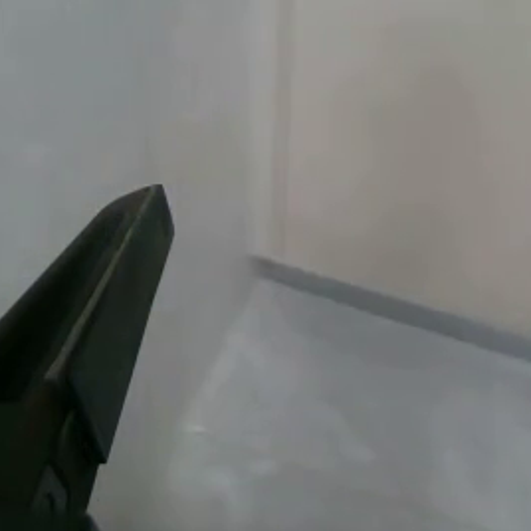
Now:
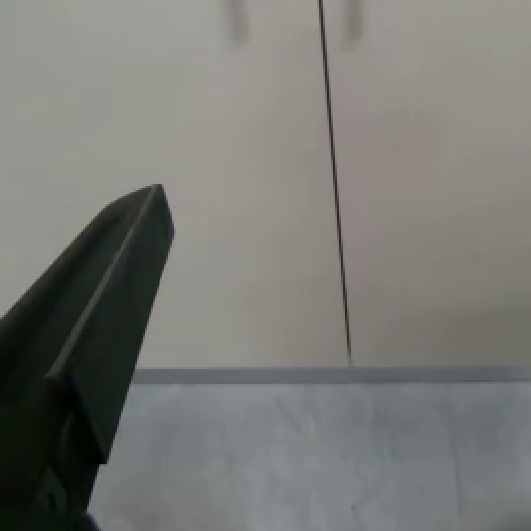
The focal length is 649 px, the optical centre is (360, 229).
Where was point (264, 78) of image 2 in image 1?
out of view
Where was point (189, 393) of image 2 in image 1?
[411, 320]
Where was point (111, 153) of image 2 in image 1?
[493, 121]
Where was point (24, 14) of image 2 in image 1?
[499, 8]
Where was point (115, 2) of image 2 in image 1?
out of view
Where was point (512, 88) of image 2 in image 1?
out of view
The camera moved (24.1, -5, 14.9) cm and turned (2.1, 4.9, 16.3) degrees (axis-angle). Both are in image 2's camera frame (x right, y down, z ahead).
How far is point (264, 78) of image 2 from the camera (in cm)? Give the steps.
Same point in image 1: out of view, so can't triangulate
Depth: about 46.6 cm
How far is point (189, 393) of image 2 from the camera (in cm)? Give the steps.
Same point in image 1: (411, 320)
Lens distortion: small
Corrected for the turn = (411, 320) rotated by (-2.1, -4.9, -16.3) degrees = (383, 333)
Disparity in x = 383 - 189 = 194 px
Pixels from centre = 383 - 360 = 23 px
Depth = (focal length * move right - pixels from centre * move ahead) / disparity = (649 * 24.1 - 23 * 14.9) / 194 = (15640.9 - 342.7) / 194 = 15298.2 / 194 = 78.9 cm
